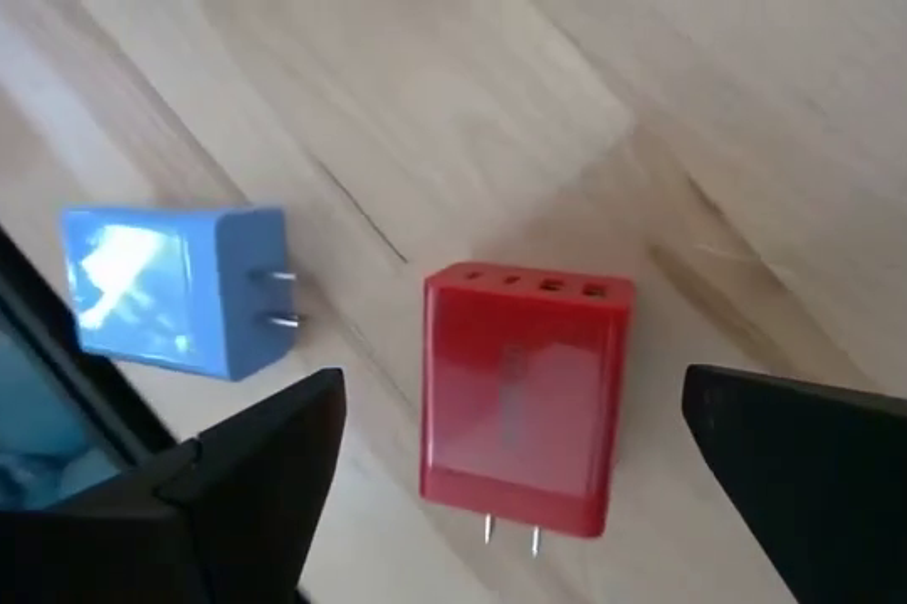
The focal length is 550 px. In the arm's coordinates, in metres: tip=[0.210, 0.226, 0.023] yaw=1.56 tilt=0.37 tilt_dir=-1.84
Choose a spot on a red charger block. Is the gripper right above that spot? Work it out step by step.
Red charger block: pixel (526, 395)
Where the gripper would land: (529, 382)
Offset right in the picture ≈ -0.001 m
Offset up in the picture ≈ -0.003 m
Picture right, in the arm's axes = (cos(yaw), sin(yaw)) = (cos(1.56), sin(1.56)) = (0.011, 1.000)
Picture up, in the arm's axes = (-sin(yaw), cos(yaw)) = (-1.000, 0.011)
Move = offset right * picture right + offset up * picture up = -0.001 * (0.011, 1.000) + (-0.003) * (-1.000, 0.011) = (0.003, -0.001) m
Goal = tip + move = (0.210, 0.226) + (0.003, -0.001) = (0.213, 0.225) m
Length of the move = sqrt(0.003^2 + (-0.001)^2) = 0.003 m
Lined up (within 0.02 m)? 0.003 < 0.02, so yes
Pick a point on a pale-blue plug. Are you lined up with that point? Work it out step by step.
Pale-blue plug: pixel (178, 314)
Where the gripper would land: (529, 382)
Offset right in the picture ≈ -0.096 m
Offset up in the picture ≈ 0.004 m
Picture right, in the arm's axes = (cos(yaw), sin(yaw)) = (cos(1.56), sin(1.56)) = (0.011, 1.000)
Picture up, in the arm's axes = (-sin(yaw), cos(yaw)) = (-1.000, 0.011)
Move = offset right * picture right + offset up * picture up = -0.096 * (0.011, 1.000) + 0.004 * (-1.000, 0.011) = (-0.005, -0.096) m
Goal = tip + move = (0.210, 0.226) + (-0.005, -0.096) = (0.205, 0.130) m
Length of the move = sqrt((-0.005)^2 + (-0.096)^2) = 0.096 m
Lined up (within 0.02 m)? 0.096 >= 0.02, so no
